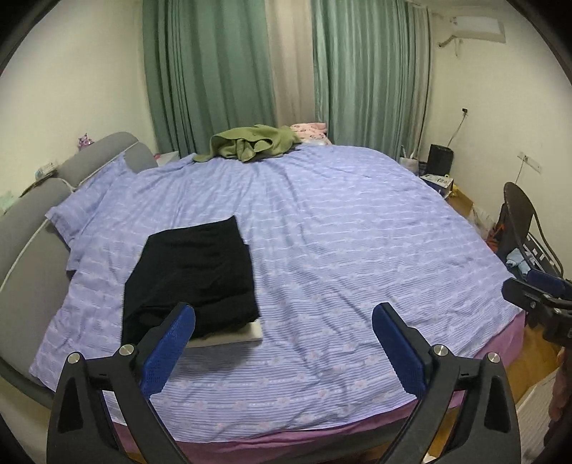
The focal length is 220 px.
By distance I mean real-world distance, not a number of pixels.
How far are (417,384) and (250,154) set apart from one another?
4.851 ft

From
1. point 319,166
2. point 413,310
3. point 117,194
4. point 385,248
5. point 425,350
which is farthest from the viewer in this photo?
point 319,166

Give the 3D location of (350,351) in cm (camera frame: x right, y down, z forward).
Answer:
(15.5, 25.1, 44.9)

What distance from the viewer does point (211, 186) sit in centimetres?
109.5

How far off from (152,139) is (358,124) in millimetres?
2404

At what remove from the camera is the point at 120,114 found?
54.52 inches

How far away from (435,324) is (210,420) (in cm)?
59.8

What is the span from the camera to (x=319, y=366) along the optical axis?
42.9 centimetres

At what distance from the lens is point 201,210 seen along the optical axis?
0.907m

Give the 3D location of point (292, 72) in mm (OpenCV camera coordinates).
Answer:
(93, -1756, 1784)

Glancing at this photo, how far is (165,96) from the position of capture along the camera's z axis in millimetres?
1687

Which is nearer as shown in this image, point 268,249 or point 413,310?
point 413,310

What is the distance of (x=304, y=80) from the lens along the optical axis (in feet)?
6.075

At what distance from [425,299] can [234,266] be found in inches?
20.74

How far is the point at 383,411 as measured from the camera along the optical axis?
1.104ft

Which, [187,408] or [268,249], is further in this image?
[268,249]

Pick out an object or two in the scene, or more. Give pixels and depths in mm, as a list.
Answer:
- bed (357, 250): 690 mm

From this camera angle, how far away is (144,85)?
1.607m
